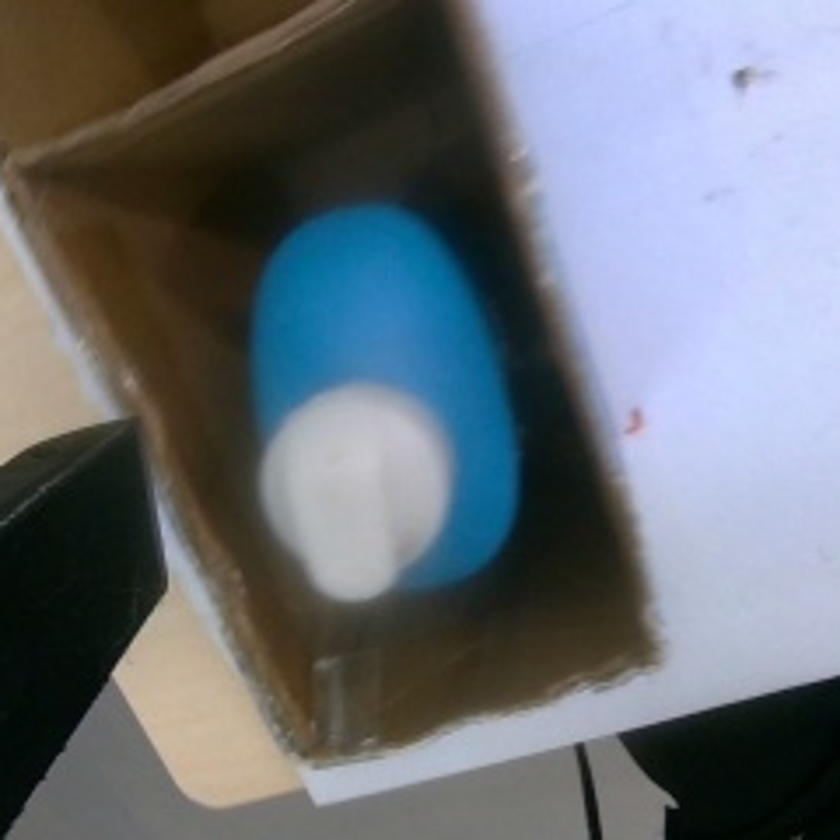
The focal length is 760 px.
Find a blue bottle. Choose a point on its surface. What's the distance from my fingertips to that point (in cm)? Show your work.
Where the fingertips would meet: at (520, 471), depth ~ 11.4 cm
Blue bottle: at (379, 390), depth ~ 13.6 cm
Forward = object depth - fingertip depth = 13.6 - 11.4 = 2.2 cm
Right of the fingertips ~ -2.3 cm
Down from the fingertips ~ -1.3 cm
Total distance = sqrt(forward**2 + right**2 + down**2) = sqrt(2.2**2 + (-2.3)**2 + (-1.3)**2) = 3.4 cm
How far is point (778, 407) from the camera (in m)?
0.309
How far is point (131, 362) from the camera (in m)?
0.171
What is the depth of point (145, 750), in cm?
125.4
